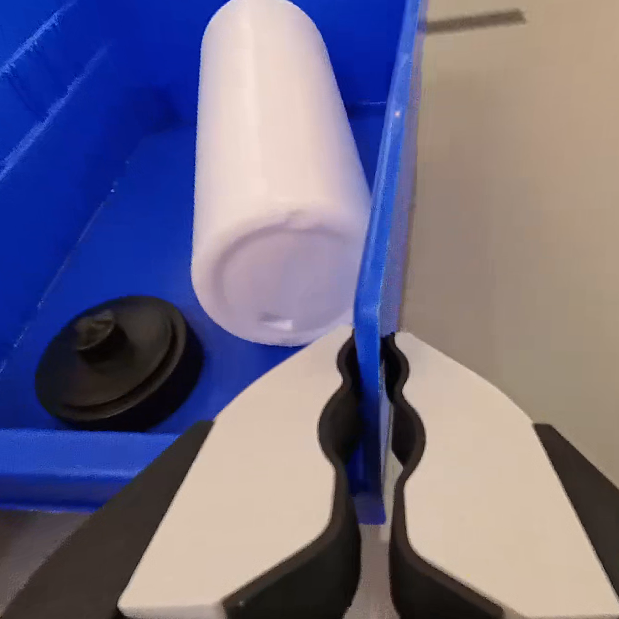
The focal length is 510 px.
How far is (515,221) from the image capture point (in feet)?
0.95

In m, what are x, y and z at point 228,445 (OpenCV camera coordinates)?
(-0.014, 0.024, 0.088)

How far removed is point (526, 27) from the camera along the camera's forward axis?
17.15 inches

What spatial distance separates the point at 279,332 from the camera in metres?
0.21

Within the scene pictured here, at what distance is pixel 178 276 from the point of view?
10.59 inches

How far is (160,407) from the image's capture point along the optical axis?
209 millimetres

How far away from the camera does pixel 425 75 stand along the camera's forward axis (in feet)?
1.34

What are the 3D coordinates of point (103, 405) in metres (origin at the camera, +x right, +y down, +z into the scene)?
(-0.077, 0.039, 0.203)

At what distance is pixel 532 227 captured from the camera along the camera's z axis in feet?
0.93

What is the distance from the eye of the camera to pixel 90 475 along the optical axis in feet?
0.47

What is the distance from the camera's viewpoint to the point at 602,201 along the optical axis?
0.29 metres

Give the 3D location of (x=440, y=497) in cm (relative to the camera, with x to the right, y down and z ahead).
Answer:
(2.0, 3.0, 7.4)
